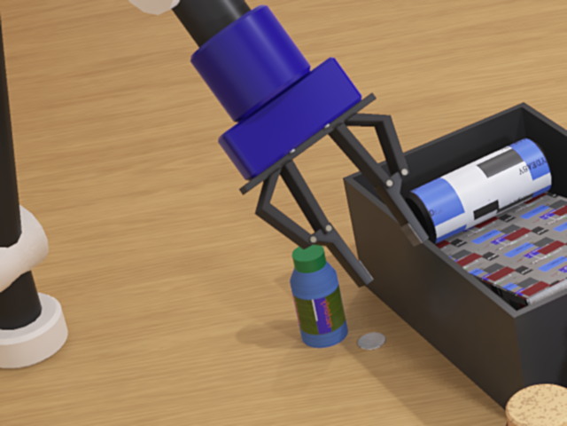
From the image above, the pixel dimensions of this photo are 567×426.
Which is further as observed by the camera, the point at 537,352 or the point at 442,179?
the point at 442,179

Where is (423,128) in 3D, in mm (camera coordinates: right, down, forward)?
(151, -91, 2242)

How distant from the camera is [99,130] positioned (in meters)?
2.37

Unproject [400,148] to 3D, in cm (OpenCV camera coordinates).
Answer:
(8.9, -4.9, 160.0)

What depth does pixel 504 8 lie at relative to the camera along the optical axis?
2.45 m

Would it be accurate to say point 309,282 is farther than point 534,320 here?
Yes

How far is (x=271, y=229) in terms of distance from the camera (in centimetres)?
212.1

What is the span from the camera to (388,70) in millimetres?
2370

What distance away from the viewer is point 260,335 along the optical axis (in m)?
1.96

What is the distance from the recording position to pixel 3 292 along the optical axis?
196.0 centimetres

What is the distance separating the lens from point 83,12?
8.707ft

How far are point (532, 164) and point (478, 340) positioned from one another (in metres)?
0.21

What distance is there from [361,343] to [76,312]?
12.12 inches

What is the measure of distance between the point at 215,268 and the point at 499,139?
0.31 metres

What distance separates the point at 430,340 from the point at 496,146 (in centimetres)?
21.9

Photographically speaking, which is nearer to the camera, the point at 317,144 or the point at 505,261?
the point at 505,261

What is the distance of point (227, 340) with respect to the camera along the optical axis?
196.5 cm
